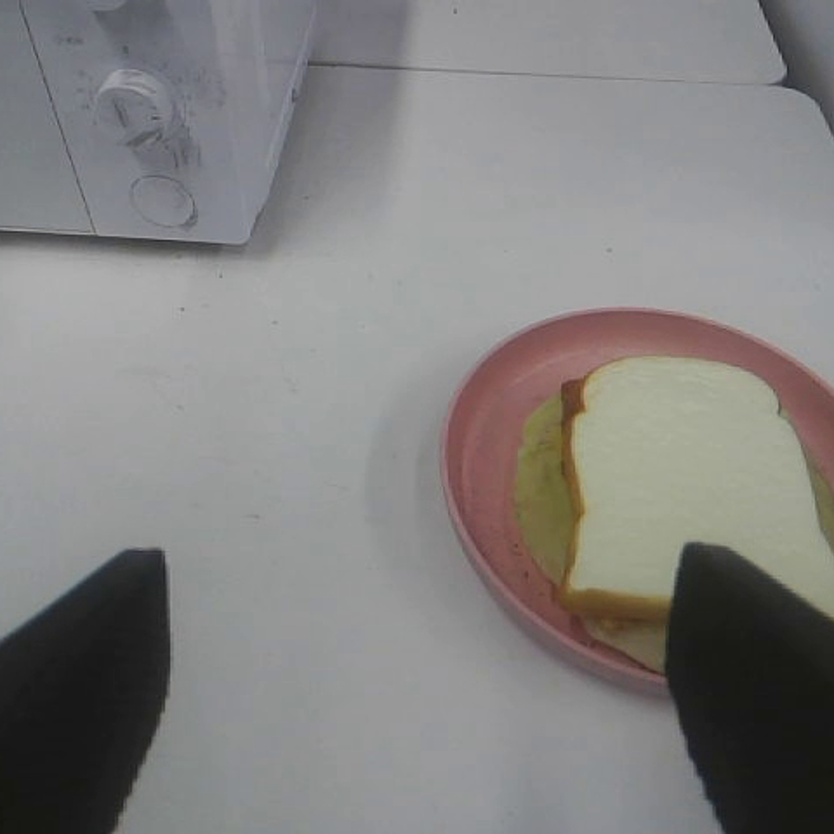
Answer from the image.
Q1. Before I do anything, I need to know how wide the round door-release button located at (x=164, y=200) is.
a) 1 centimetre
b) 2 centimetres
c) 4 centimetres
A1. c

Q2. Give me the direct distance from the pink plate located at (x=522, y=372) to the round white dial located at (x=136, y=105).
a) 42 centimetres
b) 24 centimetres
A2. b

